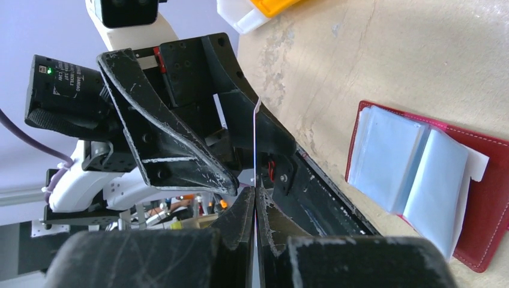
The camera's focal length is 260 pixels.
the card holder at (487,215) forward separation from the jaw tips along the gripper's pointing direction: 1.1 cm.
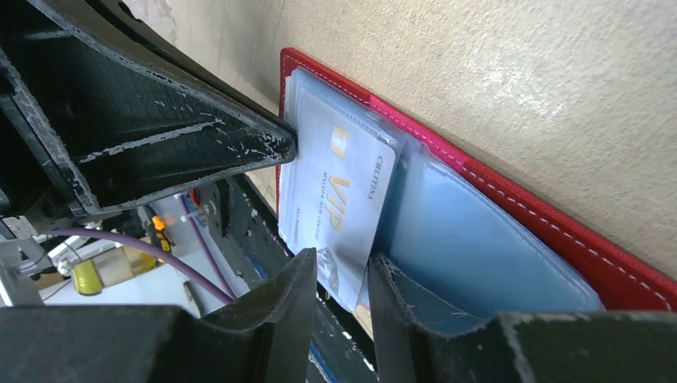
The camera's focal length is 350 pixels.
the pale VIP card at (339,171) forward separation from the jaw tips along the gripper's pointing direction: 1.6 cm.
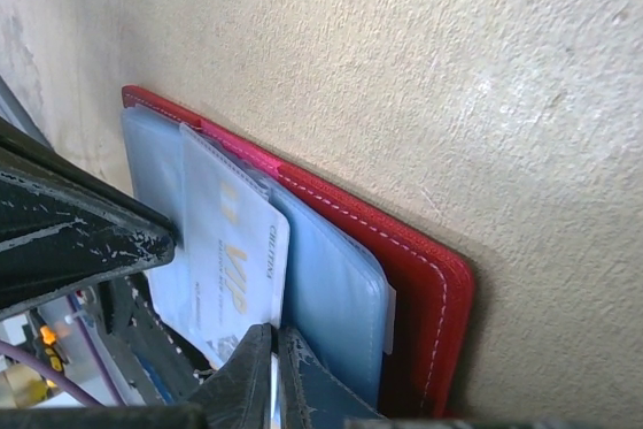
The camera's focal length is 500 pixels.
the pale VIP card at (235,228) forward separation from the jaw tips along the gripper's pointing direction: 2.1 cm.
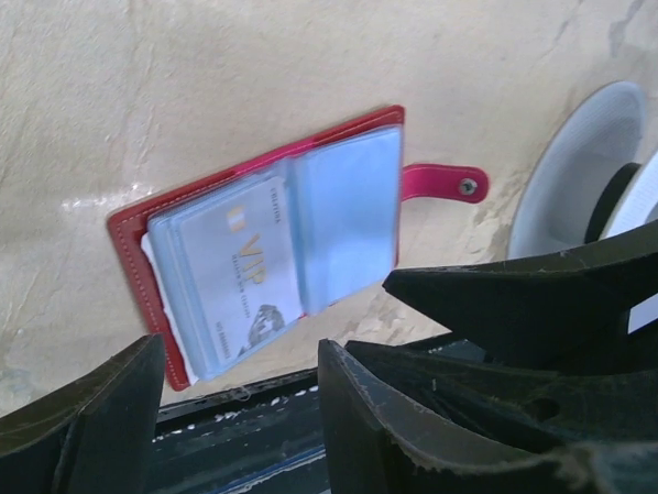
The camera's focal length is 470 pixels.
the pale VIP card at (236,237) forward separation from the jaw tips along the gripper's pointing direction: 7.0 cm.
